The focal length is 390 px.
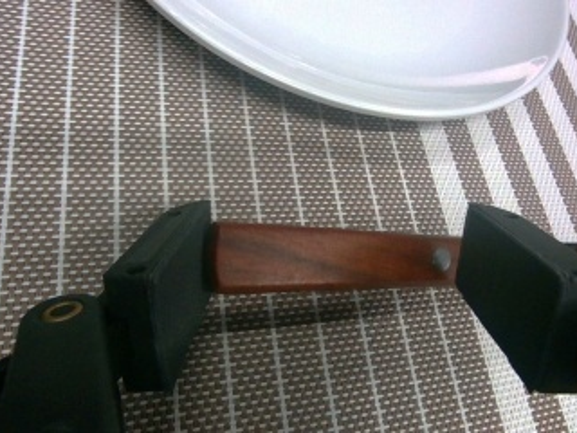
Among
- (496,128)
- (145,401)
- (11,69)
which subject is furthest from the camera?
(496,128)

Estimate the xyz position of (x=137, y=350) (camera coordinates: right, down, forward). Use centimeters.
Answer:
(-2.5, 2.3, 6.6)

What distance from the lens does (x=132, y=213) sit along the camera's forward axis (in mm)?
105

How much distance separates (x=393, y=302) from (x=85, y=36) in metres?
0.123

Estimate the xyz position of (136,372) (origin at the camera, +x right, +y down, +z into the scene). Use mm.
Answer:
(-26, 27, 67)

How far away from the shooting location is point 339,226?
0.119 m

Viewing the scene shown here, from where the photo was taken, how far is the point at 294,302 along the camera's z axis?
4.22 inches

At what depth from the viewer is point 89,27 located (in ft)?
0.401

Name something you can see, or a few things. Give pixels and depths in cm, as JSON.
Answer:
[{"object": "knife", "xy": [329, 258], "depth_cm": 10.6}, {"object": "white plate", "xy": [388, 46], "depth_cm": 15.0}, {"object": "striped mat", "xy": [54, 136], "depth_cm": 10.8}]

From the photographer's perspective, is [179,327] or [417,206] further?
[417,206]

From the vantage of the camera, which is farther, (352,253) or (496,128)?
(496,128)

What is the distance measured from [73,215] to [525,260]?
104 millimetres

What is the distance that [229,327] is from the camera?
0.101 metres

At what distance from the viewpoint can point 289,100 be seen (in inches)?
5.19

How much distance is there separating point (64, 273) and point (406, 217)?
9.9 centimetres

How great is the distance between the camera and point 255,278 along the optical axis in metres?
0.100

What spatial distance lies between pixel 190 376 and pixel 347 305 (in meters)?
0.045

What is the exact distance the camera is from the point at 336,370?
0.103m
